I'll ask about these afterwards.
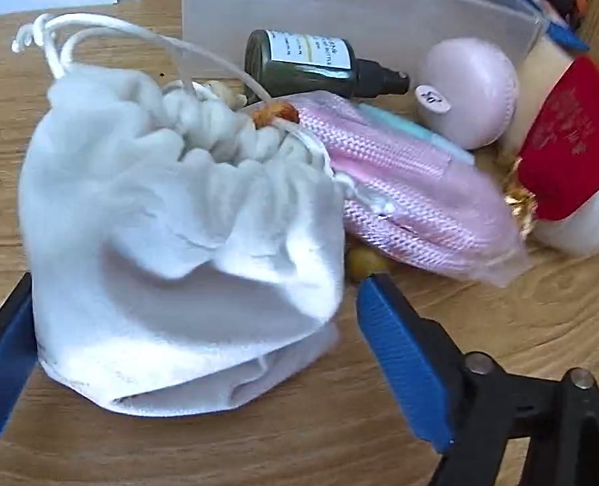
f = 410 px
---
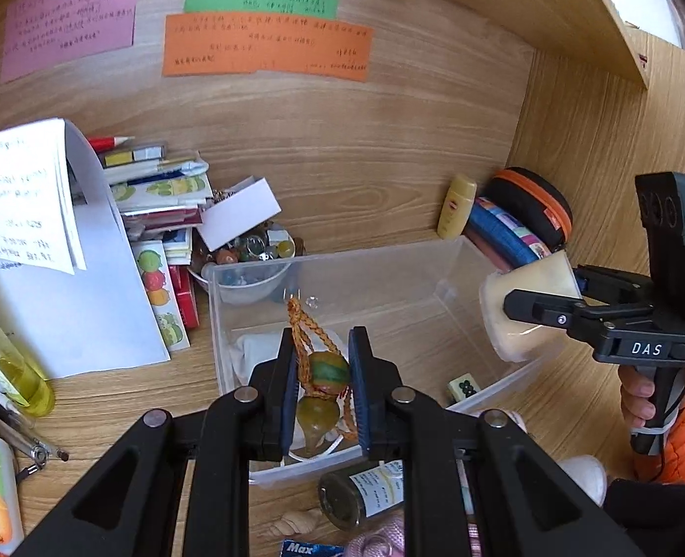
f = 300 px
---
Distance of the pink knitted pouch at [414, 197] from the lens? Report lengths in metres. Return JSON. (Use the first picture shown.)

{"estimate_m": 0.137}

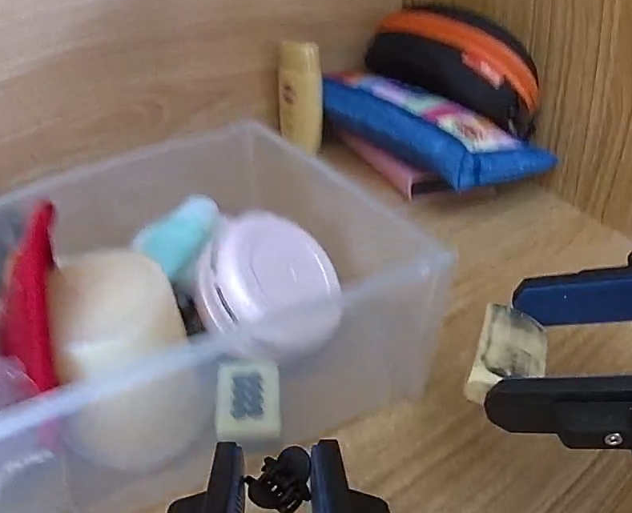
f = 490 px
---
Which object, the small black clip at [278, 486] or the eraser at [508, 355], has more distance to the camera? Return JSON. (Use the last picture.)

{"estimate": "eraser"}

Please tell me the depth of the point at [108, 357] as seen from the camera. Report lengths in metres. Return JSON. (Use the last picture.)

{"estimate_m": 0.141}

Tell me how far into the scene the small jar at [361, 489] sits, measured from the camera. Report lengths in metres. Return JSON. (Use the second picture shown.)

{"estimate_m": 0.135}

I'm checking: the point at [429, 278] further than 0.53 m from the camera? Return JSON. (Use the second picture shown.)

{"estimate": false}

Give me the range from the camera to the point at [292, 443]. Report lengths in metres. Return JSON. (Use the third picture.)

{"estimate_m": 0.184}

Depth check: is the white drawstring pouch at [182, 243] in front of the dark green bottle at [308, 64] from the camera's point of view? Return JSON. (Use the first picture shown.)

{"estimate": true}

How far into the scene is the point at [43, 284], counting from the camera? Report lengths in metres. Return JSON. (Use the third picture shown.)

{"estimate_m": 0.128}

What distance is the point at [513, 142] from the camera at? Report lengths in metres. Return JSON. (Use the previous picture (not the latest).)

{"estimate_m": 0.435}

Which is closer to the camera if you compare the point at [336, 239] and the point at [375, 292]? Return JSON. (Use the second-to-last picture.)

{"estimate": "point at [375, 292]"}

